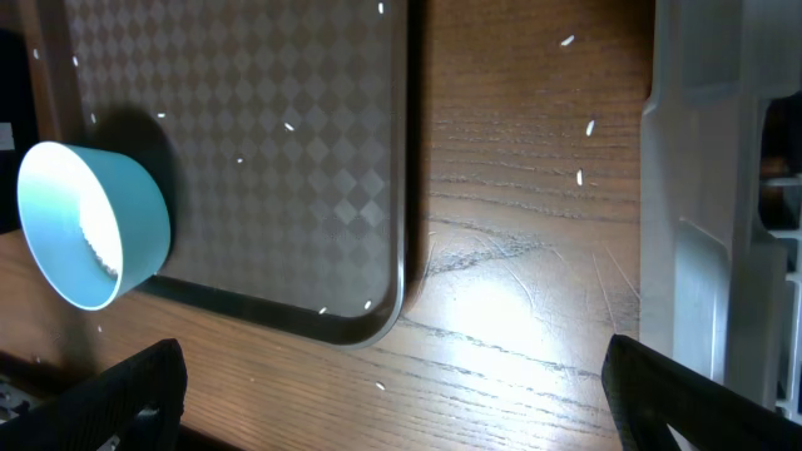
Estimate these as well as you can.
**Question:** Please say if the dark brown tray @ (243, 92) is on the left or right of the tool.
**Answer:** Left, as far as I can tell.

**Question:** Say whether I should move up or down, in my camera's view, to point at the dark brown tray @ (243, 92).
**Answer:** Up, toward the dark brown tray @ (243, 92).

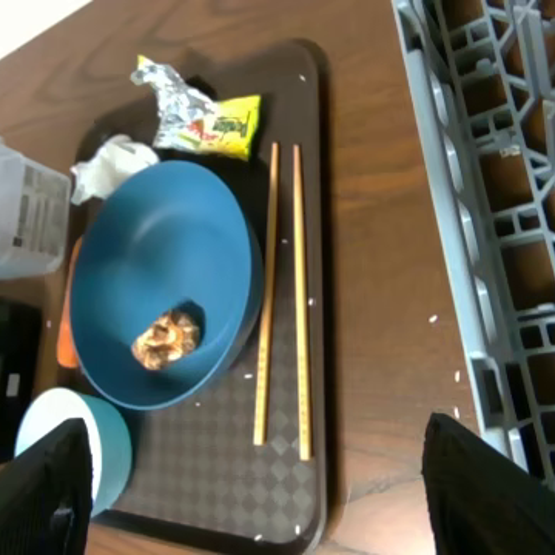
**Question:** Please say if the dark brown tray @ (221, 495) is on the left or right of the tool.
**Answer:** Left, as far as I can tell.

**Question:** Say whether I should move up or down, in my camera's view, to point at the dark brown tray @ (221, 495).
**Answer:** Down, toward the dark brown tray @ (221, 495).

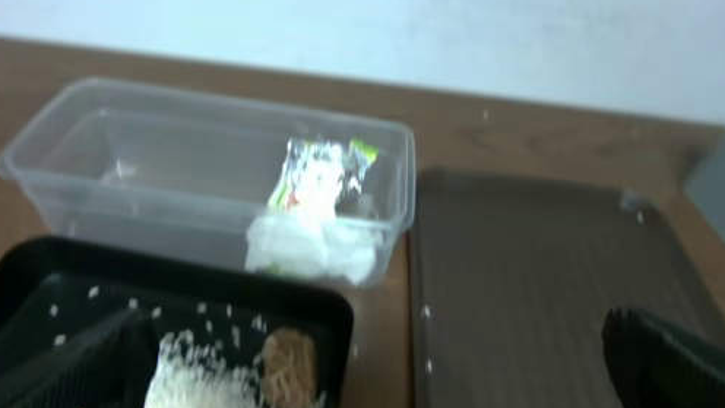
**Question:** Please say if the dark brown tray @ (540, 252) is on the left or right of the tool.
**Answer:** Right, as far as I can tell.

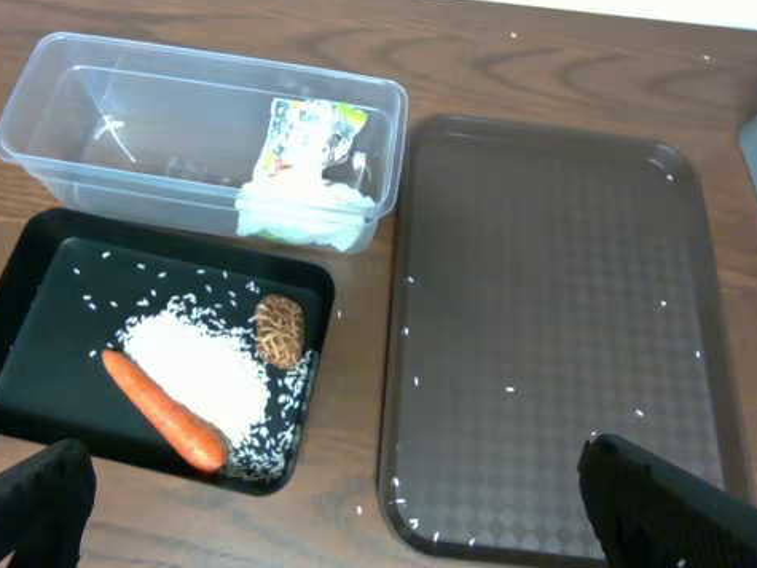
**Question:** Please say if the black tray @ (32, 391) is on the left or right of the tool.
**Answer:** Left, as far as I can tell.

